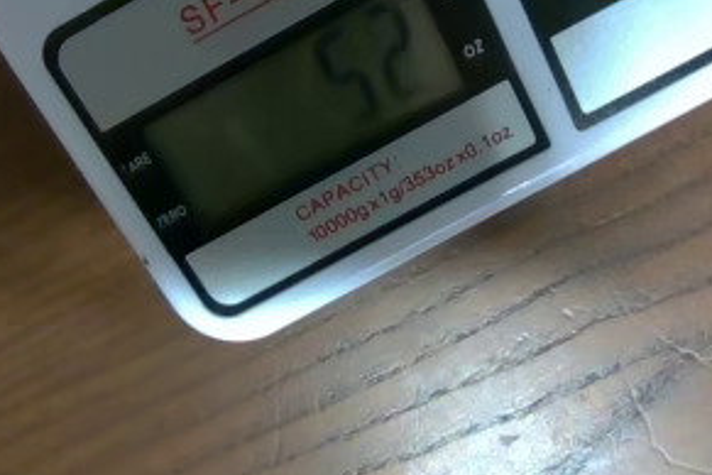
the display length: 5.2 cm
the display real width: 2.1 cm
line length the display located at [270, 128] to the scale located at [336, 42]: 1.8 cm
